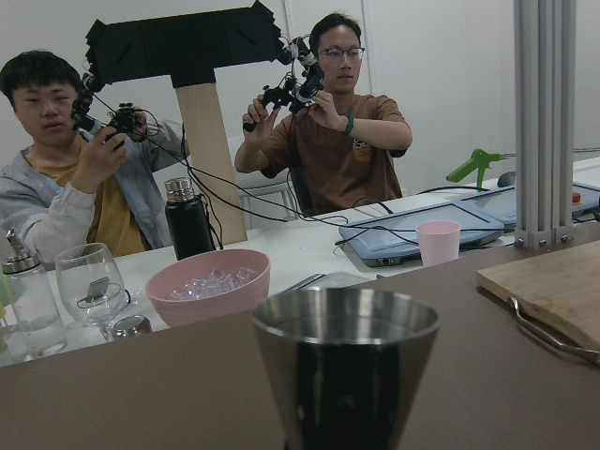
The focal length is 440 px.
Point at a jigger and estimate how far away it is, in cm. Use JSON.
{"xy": [344, 352], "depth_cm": 17.8}
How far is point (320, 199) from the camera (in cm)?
166.5
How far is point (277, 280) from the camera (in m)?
0.860
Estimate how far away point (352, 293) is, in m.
0.265
